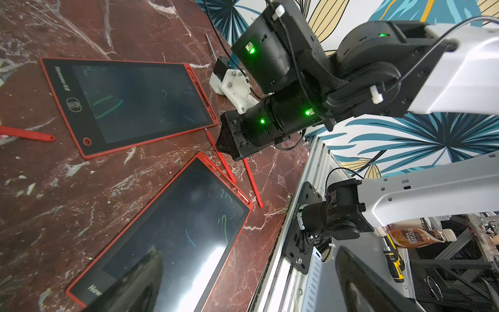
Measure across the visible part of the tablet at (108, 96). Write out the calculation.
Actual size ≈ 22.6 cm
Edge pixels: (60, 109), (194, 75)
Size in the image = sqrt((194 - 60)^2 + (109 - 75)^2) = 138 px
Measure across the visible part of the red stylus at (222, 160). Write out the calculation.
Actual size ≈ 11.9 cm
Edge pixels: (205, 128), (235, 183)
Size in the image = sqrt((235 - 205)^2 + (183 - 128)^2) = 63 px
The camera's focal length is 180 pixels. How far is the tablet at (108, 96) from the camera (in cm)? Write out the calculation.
Distance from the camera = focal length * actual size / size in the image = 180 * 22.6 / 138 = 29.5 cm
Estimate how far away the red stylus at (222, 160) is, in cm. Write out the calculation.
Distance from the camera = focal length * actual size / size in the image = 180 * 11.9 / 63 = 34.0 cm
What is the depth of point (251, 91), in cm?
27.4
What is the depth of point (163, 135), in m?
0.292
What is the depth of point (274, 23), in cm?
15.5
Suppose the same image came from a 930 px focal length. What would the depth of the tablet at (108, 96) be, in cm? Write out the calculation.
Distance from the camera = focal length * actual size / size in the image = 930 * 22.6 / 138 = 152.3 cm
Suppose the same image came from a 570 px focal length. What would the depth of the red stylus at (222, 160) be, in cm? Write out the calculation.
Distance from the camera = focal length * actual size / size in the image = 570 * 11.9 / 63 = 107.7 cm
